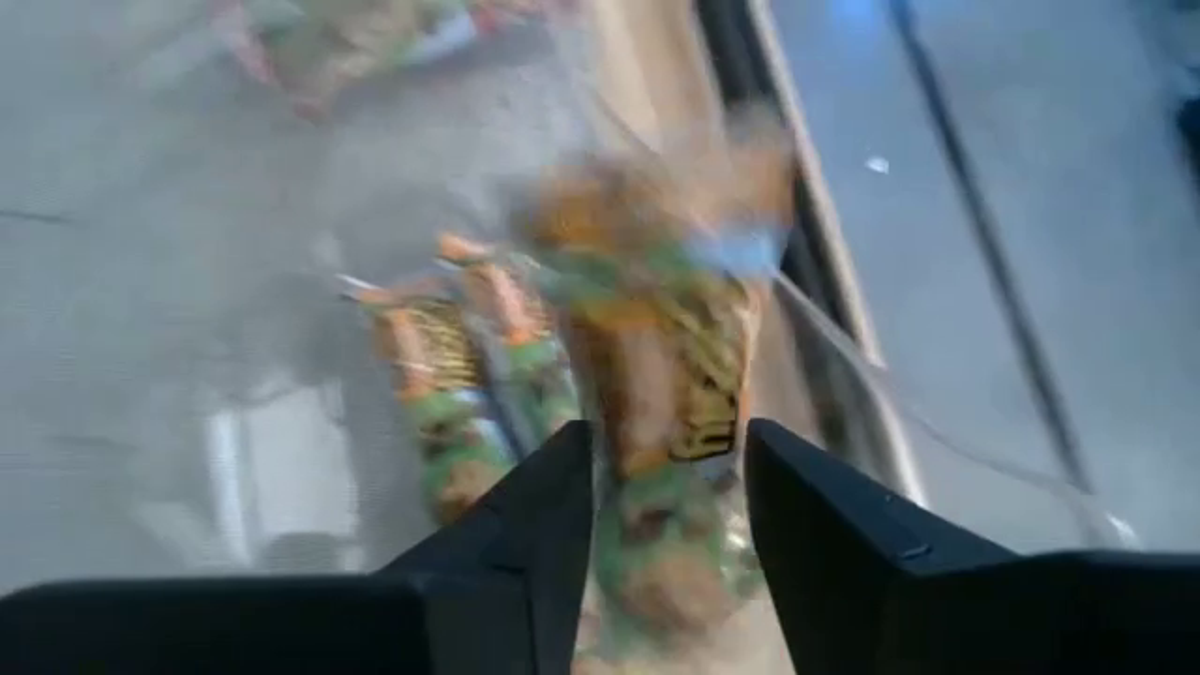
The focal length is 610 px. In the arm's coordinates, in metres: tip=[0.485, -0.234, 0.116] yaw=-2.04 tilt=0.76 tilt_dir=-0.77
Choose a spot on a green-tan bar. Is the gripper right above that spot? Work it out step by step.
Green-tan bar: at (668, 422)
Going straight down, the gripper lands at: (637, 460)
Error right in the image ≈ 0.005 m
Error up in the image ≈ 0.007 m
Image right, in the arm's axes = (cos(yaw), sin(yaw)) = (cos(-2.04), sin(-2.04)) = (-0.452, -0.892)
Image up, in the arm's axes = (-sin(yaw), cos(yaw)) = (0.892, -0.452)
Move = error right × image right + error up × image up = 0.005 × (-0.452, -0.892) + 0.007 × (0.892, -0.452) = (0.004, -0.008) m
Goal = tip + move = (0.485, -0.234) + (0.004, -0.008) = (0.489, -0.242) m
Distance to move = √(0.004² + (-0.008)²) = 0.009 m
Lined up (within 0.02 m)? 0.009 < 0.02, so yes
